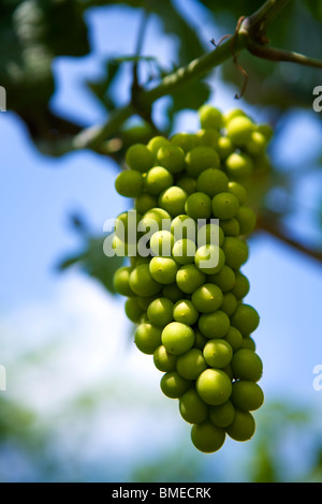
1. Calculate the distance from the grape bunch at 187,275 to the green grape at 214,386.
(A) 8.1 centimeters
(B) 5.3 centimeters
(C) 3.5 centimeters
B
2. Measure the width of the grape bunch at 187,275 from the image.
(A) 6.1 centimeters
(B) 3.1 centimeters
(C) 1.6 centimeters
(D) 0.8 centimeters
A
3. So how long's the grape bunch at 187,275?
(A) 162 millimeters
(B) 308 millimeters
A
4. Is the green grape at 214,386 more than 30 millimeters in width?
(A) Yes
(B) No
B
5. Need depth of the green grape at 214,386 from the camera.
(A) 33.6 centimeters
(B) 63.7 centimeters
A
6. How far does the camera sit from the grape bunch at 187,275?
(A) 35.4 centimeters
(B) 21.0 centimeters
A
